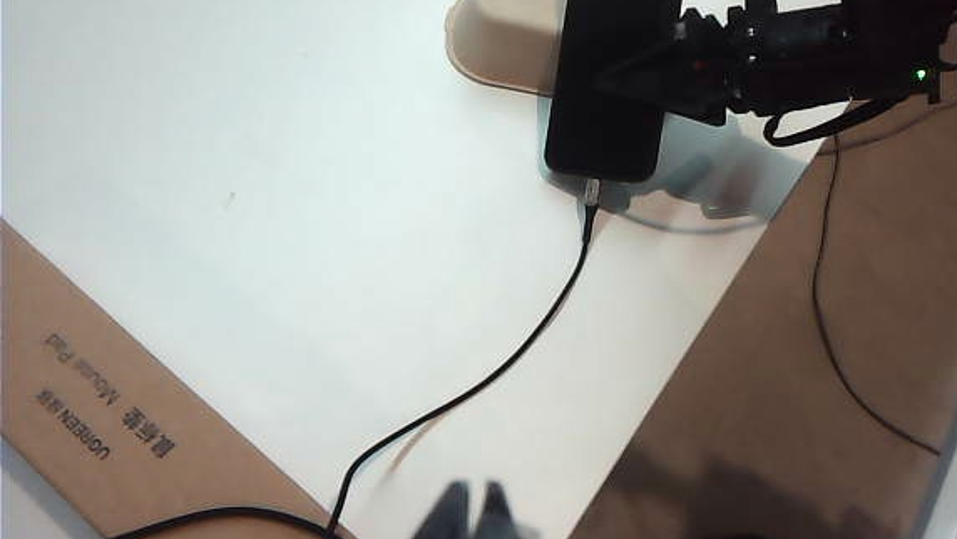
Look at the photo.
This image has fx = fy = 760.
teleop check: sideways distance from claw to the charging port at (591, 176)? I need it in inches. 1.3 inches right
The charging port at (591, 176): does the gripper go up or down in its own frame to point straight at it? down
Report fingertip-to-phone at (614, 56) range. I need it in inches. 17.7 inches
